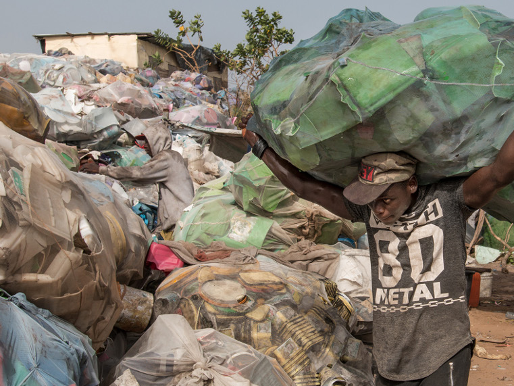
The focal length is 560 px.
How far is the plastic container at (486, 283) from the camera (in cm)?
723.4
